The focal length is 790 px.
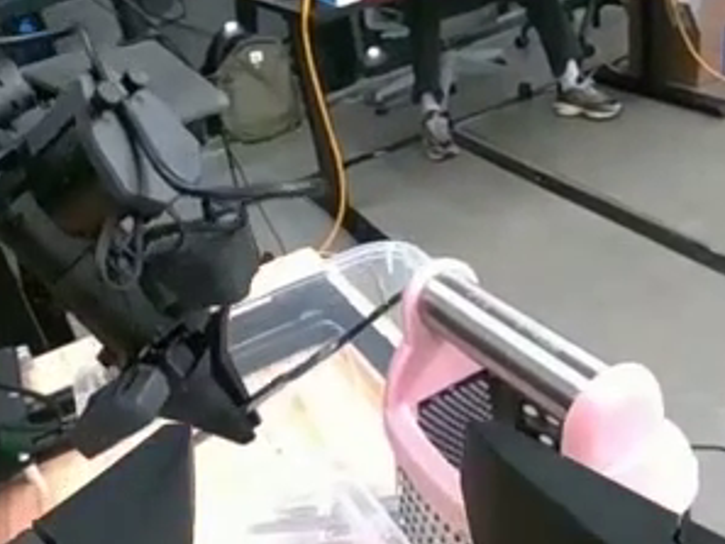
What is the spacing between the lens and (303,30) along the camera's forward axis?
8.521 feet

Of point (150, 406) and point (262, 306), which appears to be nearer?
point (150, 406)

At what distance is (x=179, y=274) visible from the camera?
41.3cm

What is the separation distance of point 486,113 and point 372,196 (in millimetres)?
853

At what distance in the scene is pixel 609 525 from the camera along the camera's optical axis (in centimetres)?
7.5

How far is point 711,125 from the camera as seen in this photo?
10.402 ft

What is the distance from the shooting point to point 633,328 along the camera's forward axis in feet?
7.155

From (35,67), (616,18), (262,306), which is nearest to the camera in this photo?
(35,67)

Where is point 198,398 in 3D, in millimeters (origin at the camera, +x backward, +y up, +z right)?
(-456, -75, -97)

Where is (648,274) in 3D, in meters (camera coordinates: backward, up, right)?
(-2.385, -0.012, 0.810)

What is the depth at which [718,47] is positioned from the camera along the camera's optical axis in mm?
3512

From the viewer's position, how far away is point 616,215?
8.891ft

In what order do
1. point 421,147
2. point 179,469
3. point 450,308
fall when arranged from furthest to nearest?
point 421,147
point 450,308
point 179,469

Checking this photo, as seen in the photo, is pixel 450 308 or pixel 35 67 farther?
pixel 35 67

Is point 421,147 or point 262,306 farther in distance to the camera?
point 421,147

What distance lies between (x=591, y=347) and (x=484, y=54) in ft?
7.939

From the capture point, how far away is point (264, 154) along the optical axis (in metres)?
3.577

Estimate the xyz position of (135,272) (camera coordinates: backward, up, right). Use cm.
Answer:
(-40.6, 0.0, -12.0)

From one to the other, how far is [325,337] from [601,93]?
9.912 feet

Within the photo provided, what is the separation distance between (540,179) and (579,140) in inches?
13.93

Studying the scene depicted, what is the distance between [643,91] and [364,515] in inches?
138.49

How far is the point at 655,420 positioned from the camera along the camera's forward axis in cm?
26.9

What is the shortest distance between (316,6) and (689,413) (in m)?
1.682
